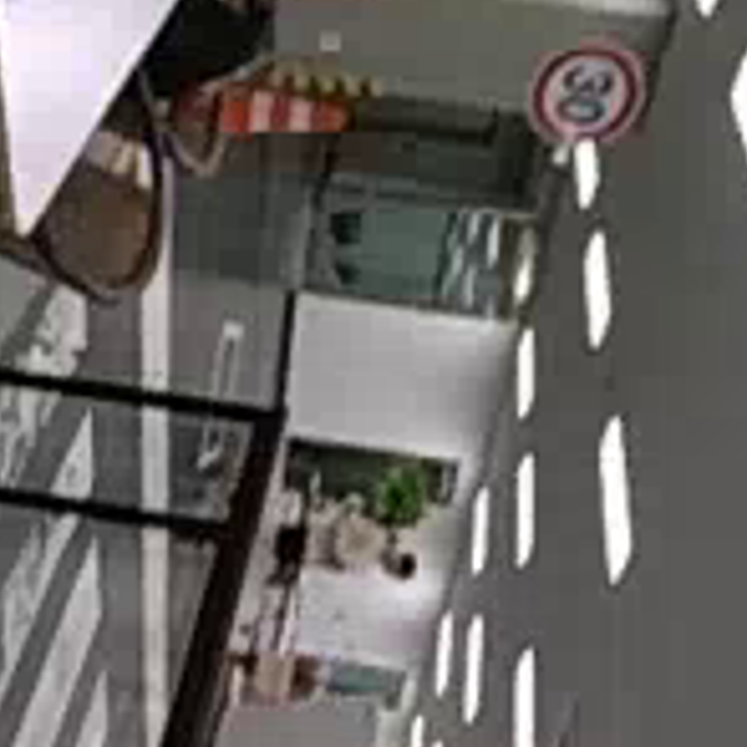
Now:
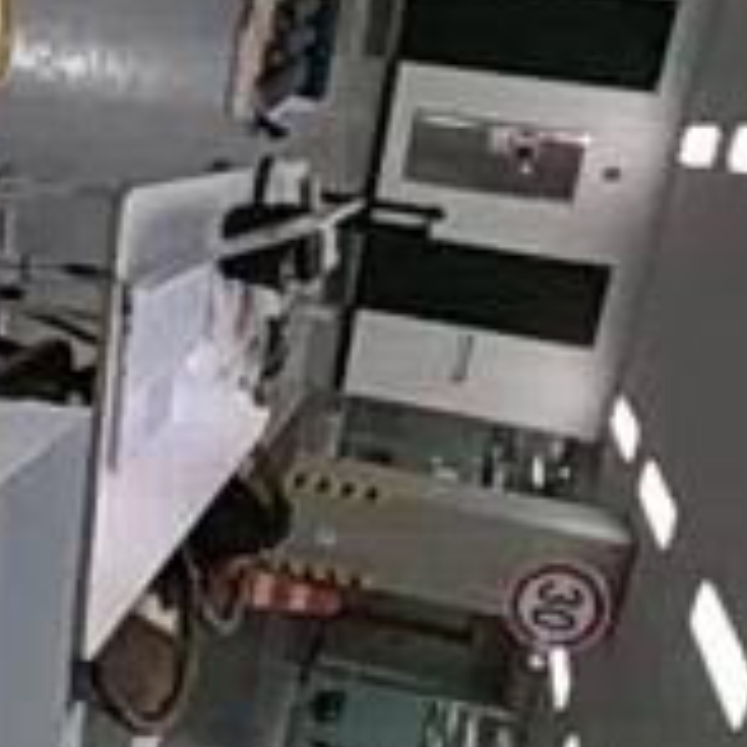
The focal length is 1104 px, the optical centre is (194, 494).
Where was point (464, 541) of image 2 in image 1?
[483, 29]
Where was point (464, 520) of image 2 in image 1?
[482, 5]
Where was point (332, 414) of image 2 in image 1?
out of view
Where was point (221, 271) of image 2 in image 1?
out of view
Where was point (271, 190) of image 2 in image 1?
out of view
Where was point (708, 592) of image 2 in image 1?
out of view
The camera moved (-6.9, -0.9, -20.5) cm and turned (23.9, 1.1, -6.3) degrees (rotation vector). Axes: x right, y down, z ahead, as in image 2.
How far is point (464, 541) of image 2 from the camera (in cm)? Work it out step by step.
Match in image 1: (483, 29)
Lens distortion: small
With the camera's turn undone = (483, 29) rotated by (-23.9, -1.1, 6.3) degrees = (461, 544)
Shift in x = 461 - 464 = -3 px, too small to triangulate
Depth by eye: about 860.4 cm
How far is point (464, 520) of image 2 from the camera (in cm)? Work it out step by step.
Match in image 1: (482, 5)
Lens distortion: small
With the camera's turn undone = (482, 5) rotated by (-23.9, -1.1, 6.3) degrees = (460, 524)
Shift in x = 460 - 464 = -4 px, too small to triangulate
Depth by eye: about 855.6 cm
